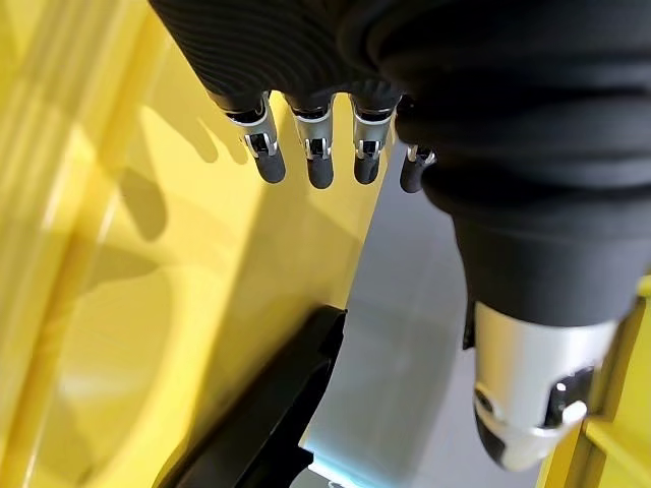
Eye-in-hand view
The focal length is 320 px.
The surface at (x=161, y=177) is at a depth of 15.9 cm.
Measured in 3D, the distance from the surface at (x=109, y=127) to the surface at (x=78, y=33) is 3.3 cm.
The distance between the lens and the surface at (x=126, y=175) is 14.4 cm.
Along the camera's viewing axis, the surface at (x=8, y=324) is 12.4 cm out.
